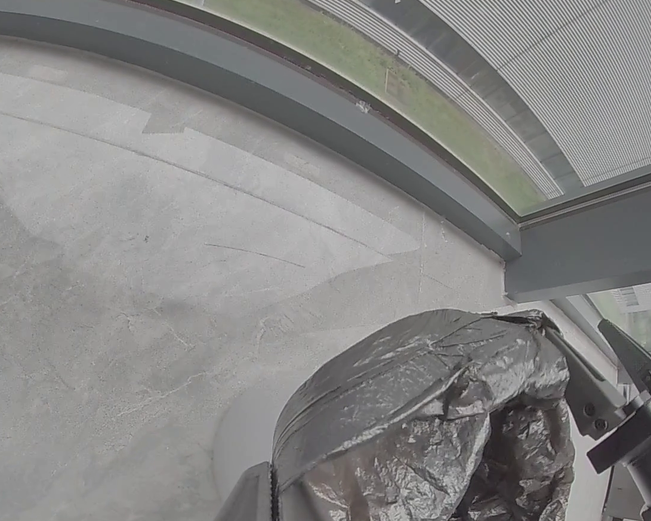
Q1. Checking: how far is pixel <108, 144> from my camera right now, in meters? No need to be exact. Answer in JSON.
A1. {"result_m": 0.28}

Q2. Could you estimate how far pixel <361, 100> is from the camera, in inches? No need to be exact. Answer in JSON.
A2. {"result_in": 18}

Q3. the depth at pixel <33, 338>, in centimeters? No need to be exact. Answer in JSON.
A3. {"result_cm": 20}

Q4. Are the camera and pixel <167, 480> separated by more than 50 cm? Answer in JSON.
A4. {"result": false}

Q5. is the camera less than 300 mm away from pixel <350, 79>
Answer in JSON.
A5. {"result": false}

